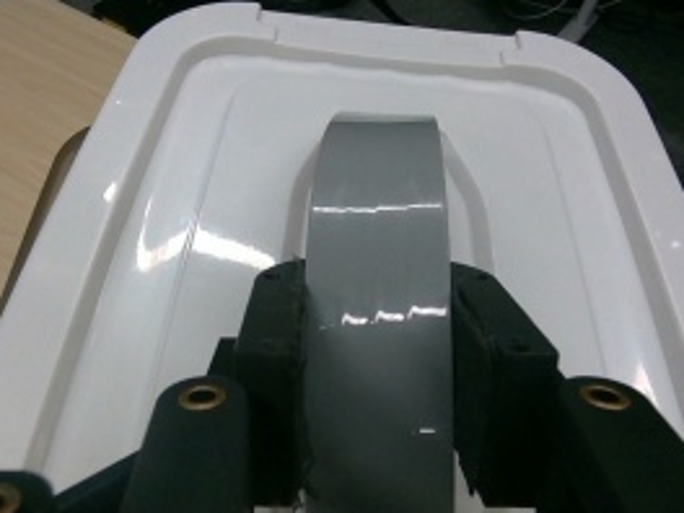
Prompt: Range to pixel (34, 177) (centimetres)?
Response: The z-distance from the camera to pixel (34, 177) is 43.6 cm.

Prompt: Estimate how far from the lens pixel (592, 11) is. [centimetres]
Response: In this image, the depth of pixel (592, 11) is roughly 174.8 cm.

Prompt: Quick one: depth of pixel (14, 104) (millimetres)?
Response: The estimated depth of pixel (14, 104) from the camera is 480 mm.

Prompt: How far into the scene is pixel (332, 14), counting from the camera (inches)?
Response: The depth of pixel (332, 14) is 69.5 in.

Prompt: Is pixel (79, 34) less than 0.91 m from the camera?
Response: yes

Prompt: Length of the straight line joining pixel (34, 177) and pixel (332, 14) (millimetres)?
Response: The straight-line distance between pixel (34, 177) and pixel (332, 14) is 1513 mm.

